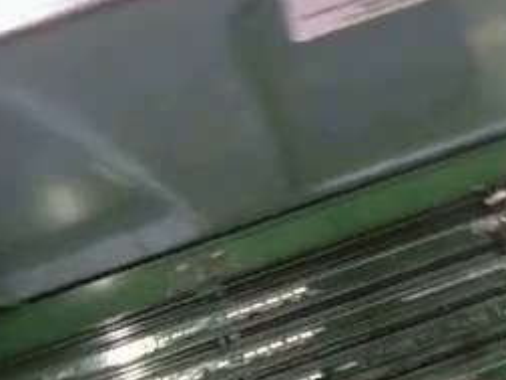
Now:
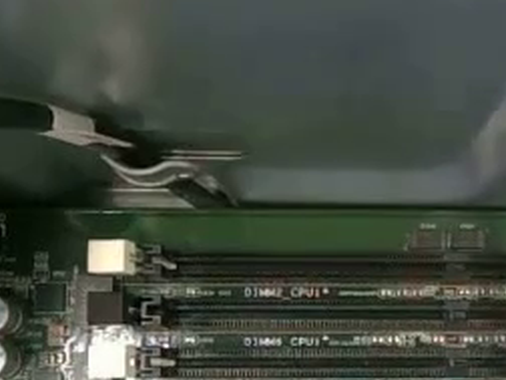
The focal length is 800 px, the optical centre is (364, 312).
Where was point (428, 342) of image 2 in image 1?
[216, 370]
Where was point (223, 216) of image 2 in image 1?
[6, 320]
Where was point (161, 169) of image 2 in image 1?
out of view
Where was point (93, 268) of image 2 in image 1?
out of view
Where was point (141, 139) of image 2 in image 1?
out of view
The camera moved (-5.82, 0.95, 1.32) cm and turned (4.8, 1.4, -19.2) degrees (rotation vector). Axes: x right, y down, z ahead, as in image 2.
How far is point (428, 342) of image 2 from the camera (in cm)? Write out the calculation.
In image 1: (216, 370)
Lens distortion: small
Corrected for the turn = (216, 370) rotated by (-4.8, -1.4, 19.2) degrees = (173, 381)
Disparity in x = 173 - 428 = -255 px
Pixels from centre = 173 - 364 = -191 px
Depth = (focal length * move right - pixels from centre * move ahead) / disparity = (800 * (-5.82) - (-191) * 1.32) / (-255) = (-4656 - (-252.12)) / (-255) = -4403.88 / (-255) = 17.3 cm
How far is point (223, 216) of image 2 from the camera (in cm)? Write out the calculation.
In image 1: (6, 320)
Lens distortion: small
Corrected for the turn = (6, 320) rotated by (-4.8, -1.4, 19.2) degrees = (-10, 264)
Disparity in x = -10 - 223 = -233 px
Pixels from centre = -10 - 364 = -374 px
Depth = (focal length * move right - pixels from centre * move ahead) / disparity = (800 * (-5.82) - (-374) * 1.32) / (-233) = (-4656 - (-493.68)) / (-233) = -4162.32 / (-233) = 17.9 cm
